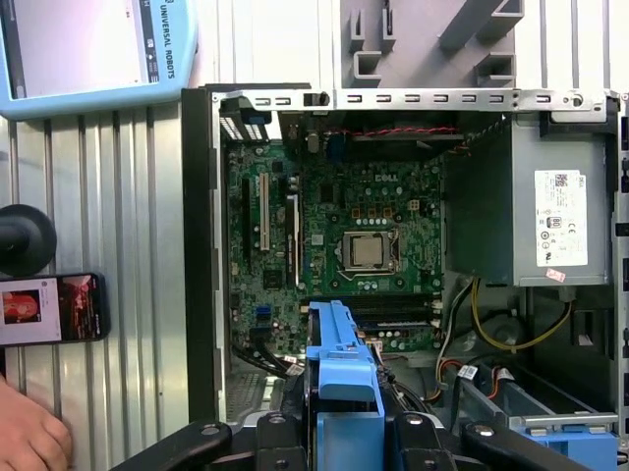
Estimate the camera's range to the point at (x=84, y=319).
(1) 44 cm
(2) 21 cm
1
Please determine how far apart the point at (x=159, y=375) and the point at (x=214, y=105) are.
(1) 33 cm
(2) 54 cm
1
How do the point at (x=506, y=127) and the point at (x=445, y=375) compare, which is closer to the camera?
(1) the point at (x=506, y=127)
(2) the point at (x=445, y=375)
1
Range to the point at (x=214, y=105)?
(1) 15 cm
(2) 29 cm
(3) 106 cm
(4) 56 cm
2
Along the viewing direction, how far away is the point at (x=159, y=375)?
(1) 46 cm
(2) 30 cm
1
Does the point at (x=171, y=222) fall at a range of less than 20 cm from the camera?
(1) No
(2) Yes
1
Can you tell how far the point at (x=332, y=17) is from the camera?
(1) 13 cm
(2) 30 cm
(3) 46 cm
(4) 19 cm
3
